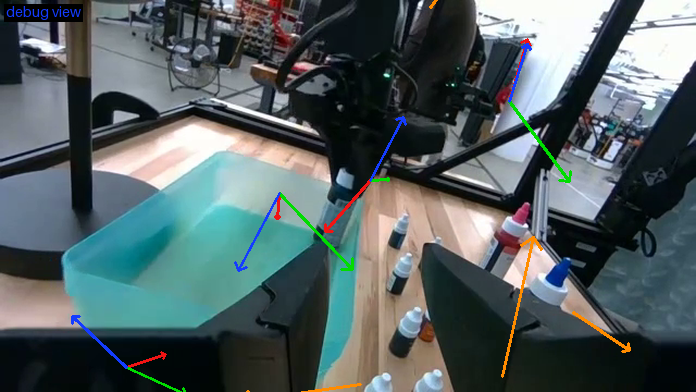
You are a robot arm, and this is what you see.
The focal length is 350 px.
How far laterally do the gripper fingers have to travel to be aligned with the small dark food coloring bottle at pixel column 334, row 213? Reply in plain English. The lateral move that lines the hand up with the small dark food coloring bottle at pixel column 334, row 213 is 3 cm to the left.
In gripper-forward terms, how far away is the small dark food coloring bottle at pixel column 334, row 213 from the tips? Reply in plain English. For the fingertips to be even with the small dark food coloring bottle at pixel column 334, row 213, the arm must advance 28 cm.
